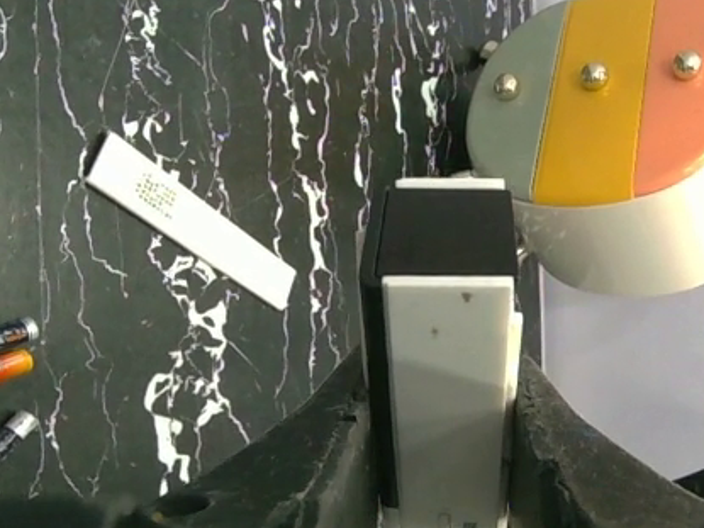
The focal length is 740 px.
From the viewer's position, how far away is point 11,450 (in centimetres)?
33.0

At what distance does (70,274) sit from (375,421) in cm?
27.7

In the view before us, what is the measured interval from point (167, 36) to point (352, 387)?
33.8cm

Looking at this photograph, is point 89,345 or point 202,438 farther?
point 202,438

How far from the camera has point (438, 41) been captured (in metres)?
0.648

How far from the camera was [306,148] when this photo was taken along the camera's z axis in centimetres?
49.8

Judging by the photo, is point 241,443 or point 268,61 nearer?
point 241,443

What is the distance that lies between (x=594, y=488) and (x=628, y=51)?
0.580m

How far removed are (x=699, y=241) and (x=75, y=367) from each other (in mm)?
467

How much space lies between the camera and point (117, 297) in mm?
380

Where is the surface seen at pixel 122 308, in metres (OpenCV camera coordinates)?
(-0.112, 0.022, 0.382)

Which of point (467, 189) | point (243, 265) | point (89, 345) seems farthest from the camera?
point (243, 265)

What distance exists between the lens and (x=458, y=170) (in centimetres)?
67.3

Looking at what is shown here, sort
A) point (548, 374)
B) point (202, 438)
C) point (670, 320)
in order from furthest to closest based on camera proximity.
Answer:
point (548, 374)
point (670, 320)
point (202, 438)

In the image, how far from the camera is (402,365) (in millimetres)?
108

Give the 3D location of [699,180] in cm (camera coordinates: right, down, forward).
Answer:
(25.8, -6.2, 51.5)

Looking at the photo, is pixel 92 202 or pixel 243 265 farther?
pixel 243 265

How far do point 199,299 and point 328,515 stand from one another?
1.162ft

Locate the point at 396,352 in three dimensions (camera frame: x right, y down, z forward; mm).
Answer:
(7, 13, 107)

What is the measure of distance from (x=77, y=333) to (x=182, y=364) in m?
0.064

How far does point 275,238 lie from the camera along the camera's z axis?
1.550 feet

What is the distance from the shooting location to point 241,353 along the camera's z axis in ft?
1.461

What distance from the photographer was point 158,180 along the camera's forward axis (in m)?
0.396
